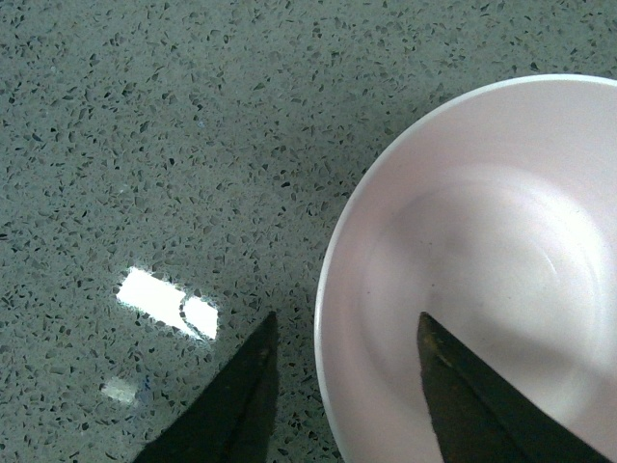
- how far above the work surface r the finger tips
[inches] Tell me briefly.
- The tips are 1.0in up.
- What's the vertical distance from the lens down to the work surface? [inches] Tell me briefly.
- The camera is at 5.0in.
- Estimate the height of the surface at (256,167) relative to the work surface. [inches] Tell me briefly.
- It's 0.0in up.
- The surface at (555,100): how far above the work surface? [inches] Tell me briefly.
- Its height is 1.7in.
